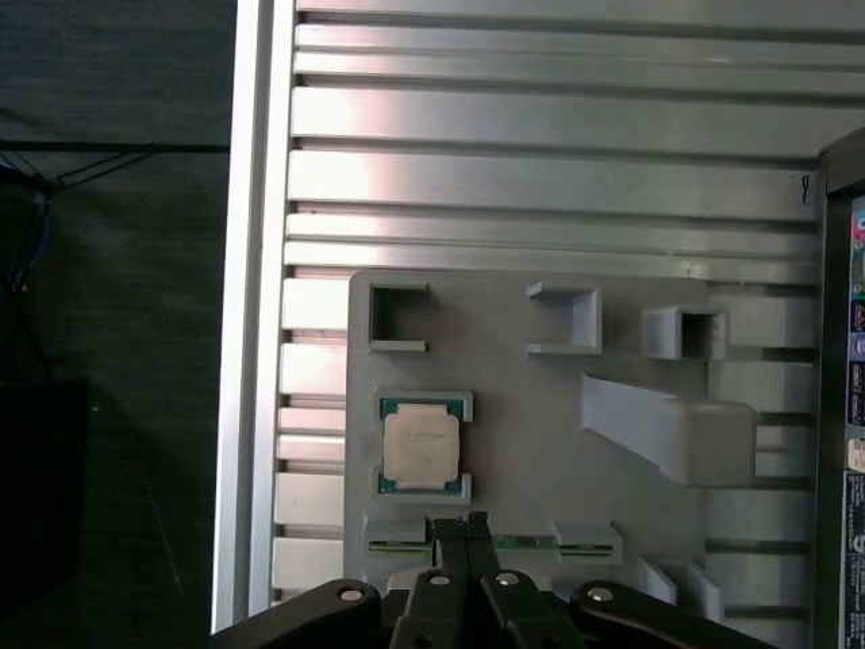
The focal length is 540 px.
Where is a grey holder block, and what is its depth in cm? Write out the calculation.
Pixel: (700, 442)
Endpoints: (660, 471), (674, 395)
Apparent size = sqrt((674 - 660)^2 + (471 - 395)^2) = 77 px
Physical size: about 2.8 cm
Distance = focal length * physical size / apparent size = 540 * 2.8 / 77 = 19.6 cm
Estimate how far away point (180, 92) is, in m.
1.207
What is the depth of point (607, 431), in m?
0.281
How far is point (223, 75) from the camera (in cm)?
120.3
